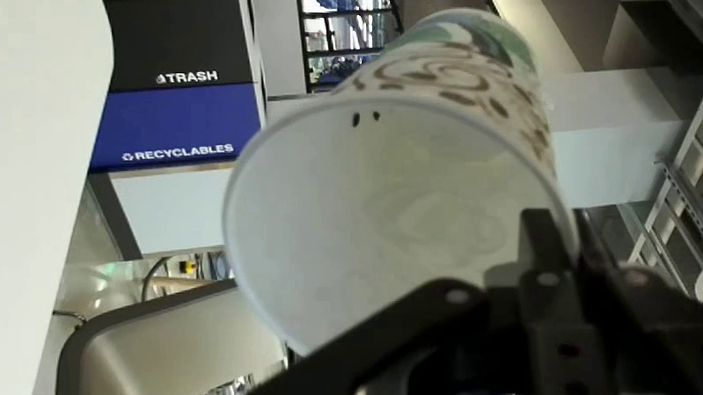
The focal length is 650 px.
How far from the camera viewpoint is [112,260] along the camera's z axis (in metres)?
2.937

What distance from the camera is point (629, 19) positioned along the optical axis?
3969mm

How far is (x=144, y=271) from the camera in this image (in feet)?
11.244

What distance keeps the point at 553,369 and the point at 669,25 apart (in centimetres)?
443.6

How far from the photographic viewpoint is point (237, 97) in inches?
90.30

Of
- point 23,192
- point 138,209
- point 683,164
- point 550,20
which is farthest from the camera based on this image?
point 550,20

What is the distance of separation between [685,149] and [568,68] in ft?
3.439

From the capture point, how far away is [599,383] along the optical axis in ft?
0.283

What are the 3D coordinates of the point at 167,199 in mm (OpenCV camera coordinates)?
(-746, 5, 2786)

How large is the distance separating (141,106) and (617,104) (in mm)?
2860

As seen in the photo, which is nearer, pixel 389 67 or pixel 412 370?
pixel 412 370

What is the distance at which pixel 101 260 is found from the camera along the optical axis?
9.217ft

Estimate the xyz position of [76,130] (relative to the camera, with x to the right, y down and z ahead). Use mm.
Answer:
(-233, -58, 591)

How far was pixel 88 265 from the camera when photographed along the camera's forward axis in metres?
2.664

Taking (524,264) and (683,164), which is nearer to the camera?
(524,264)

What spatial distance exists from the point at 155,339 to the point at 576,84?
326.2 cm

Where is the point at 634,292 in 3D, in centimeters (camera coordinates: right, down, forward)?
(5.3, 1.8, 11.7)

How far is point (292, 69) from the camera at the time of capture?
4612 millimetres

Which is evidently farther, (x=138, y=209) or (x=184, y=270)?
(x=184, y=270)

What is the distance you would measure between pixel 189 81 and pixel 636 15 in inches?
118.74

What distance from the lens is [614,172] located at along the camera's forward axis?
413.6 centimetres

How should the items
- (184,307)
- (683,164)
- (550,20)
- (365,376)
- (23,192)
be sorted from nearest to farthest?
(365,376)
(23,192)
(184,307)
(683,164)
(550,20)

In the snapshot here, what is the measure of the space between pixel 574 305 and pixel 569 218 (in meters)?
0.037
